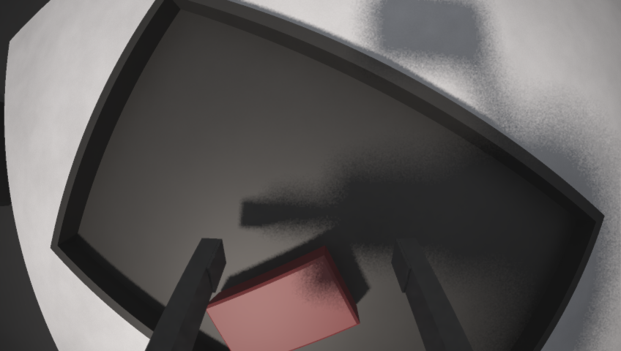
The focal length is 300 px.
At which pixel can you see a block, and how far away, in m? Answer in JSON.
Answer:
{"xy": [285, 306], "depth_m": 0.120}

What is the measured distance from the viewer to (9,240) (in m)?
0.878

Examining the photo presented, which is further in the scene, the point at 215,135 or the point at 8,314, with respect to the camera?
the point at 8,314

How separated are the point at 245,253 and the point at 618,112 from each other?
0.279 meters

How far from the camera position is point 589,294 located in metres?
0.131

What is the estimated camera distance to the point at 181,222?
0.489 feet

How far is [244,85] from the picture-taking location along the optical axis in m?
0.149

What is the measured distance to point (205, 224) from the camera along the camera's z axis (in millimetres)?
148

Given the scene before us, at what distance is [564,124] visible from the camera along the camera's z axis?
5.40 inches

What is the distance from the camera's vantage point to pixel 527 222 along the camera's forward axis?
13.5 centimetres

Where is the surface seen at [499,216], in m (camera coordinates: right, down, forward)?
(0.102, 0.022, 0.137)

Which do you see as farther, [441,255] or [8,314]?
[8,314]

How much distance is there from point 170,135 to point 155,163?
18mm

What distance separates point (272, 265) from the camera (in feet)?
0.475

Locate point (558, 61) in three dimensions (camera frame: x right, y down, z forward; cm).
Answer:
(16.5, -7.6, 13.8)

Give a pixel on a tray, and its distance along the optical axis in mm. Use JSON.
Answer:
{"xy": [309, 178], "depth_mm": 145}

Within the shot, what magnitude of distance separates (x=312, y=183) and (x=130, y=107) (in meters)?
0.120

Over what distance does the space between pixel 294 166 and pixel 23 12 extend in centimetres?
203.5
